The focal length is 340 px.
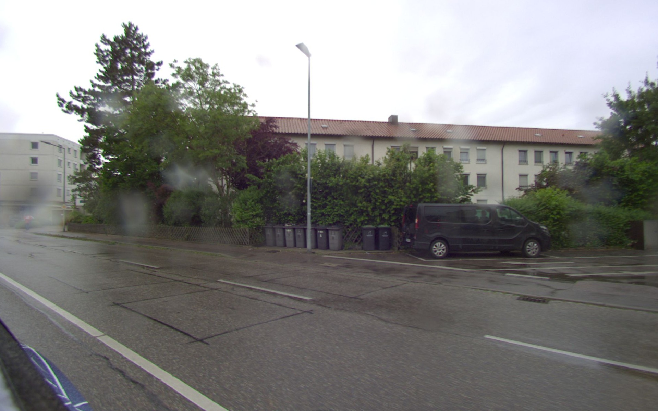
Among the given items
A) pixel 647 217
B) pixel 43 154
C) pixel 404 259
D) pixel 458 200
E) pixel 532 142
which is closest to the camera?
pixel 404 259

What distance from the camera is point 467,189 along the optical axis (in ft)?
50.2

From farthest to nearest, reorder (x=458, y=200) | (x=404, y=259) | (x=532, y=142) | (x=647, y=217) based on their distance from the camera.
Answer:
(x=532, y=142) → (x=647, y=217) → (x=458, y=200) → (x=404, y=259)

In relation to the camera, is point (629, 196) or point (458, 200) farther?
point (629, 196)

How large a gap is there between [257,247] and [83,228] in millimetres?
24032

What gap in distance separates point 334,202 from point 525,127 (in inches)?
1384

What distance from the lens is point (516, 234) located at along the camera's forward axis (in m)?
12.4

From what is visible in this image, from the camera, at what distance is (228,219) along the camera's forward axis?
1795 cm

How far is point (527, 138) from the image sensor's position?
37485 millimetres

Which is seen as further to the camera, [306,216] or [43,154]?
[43,154]

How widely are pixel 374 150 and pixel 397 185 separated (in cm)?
1991

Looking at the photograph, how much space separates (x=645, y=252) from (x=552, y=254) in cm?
544

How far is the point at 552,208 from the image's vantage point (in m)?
14.8

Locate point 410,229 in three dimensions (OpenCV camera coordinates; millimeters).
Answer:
(3254, 908, 12833)

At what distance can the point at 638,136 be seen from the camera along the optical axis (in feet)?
62.7

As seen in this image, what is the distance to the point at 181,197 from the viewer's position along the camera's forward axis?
65.7 feet

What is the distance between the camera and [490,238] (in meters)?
12.3

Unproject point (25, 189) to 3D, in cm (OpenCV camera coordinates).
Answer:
(-5485, -258, 6287)

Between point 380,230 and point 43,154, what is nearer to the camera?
point 380,230

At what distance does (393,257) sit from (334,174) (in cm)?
534

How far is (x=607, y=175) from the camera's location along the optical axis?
52.0 feet

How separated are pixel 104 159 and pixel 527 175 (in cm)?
4033

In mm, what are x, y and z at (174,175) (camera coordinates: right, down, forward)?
(-10383, -1922, 23847)
